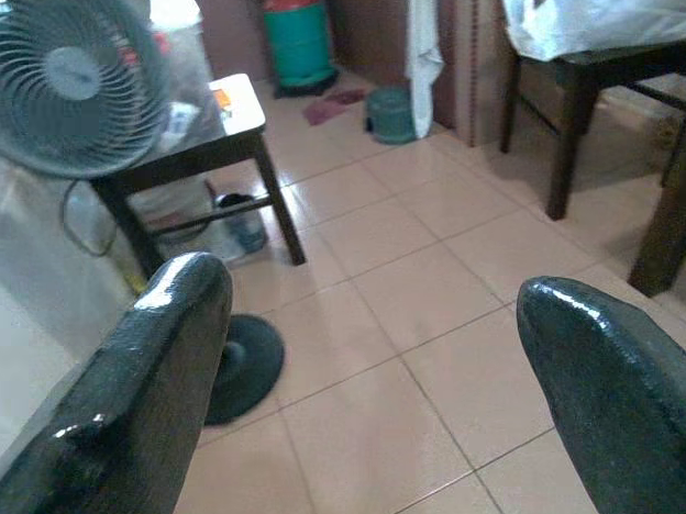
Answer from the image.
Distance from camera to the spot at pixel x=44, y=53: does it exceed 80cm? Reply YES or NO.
NO

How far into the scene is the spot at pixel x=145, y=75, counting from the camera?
59.9cm

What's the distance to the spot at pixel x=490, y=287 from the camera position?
105.4cm

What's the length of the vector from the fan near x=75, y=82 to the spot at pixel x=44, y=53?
4.1cm

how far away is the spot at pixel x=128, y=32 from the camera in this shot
57.4cm

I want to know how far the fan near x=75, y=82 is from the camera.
54.2cm

